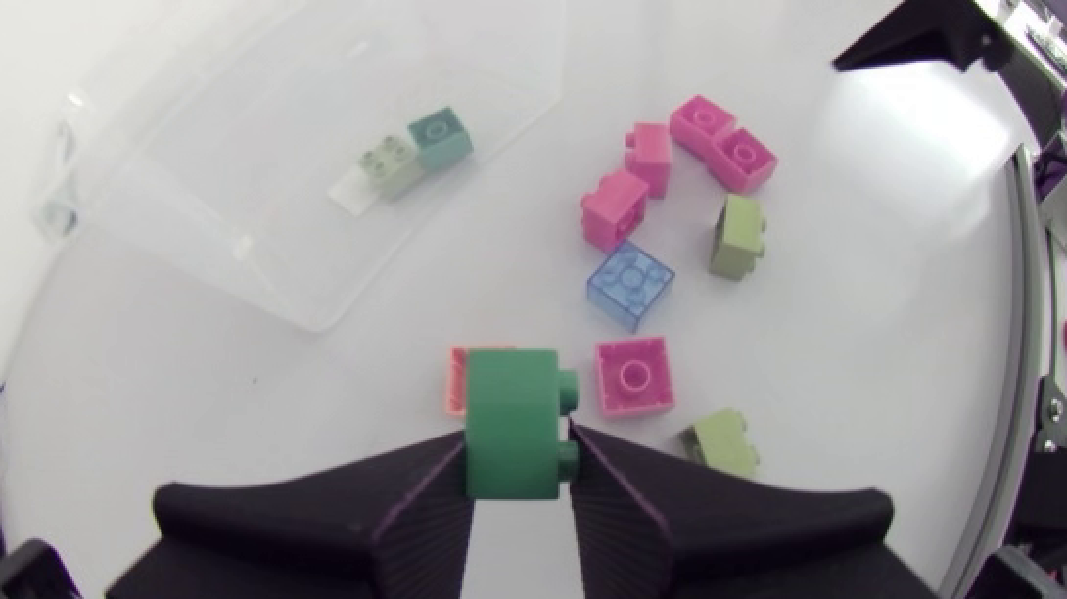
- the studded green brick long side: 0.03 metres.
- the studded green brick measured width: 0.02 metres.
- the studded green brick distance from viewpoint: 0.10 metres.
